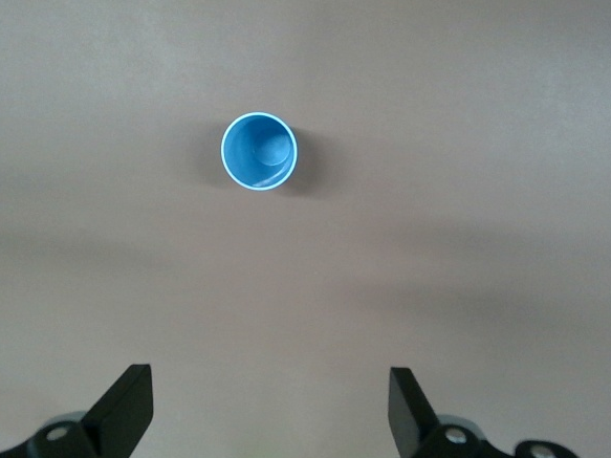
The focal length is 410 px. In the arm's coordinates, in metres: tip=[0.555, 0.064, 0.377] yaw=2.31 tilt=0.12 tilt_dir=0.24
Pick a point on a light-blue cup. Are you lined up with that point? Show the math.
Light-blue cup: at (260, 153)
Going straight down, the gripper lands at: (307, 208)
Offset right in the picture ~ -0.059 m
Offset up in the picture ~ 0.073 m
Picture right, in the arm's axes = (cos(yaw), sin(yaw)) = (cos(2.31), sin(2.31)) = (-0.674, 0.739)
Picture up, in the arm's axes = (-sin(yaw), cos(yaw)) = (-0.739, -0.674)
Move = offset right * picture right + offset up * picture up = -0.059 * (-0.674, 0.739) + 0.073 * (-0.739, -0.674) = (-0.014, -0.093) m
Goal = tip + move = (0.555, 0.064) + (-0.014, -0.093) = (0.541, -0.029) m
Length of the move = sqrt((-0.014)**2 + (-0.093)**2) = 0.094 m
Lined up (within 0.02 m)? 0.094 >= 0.02, so no
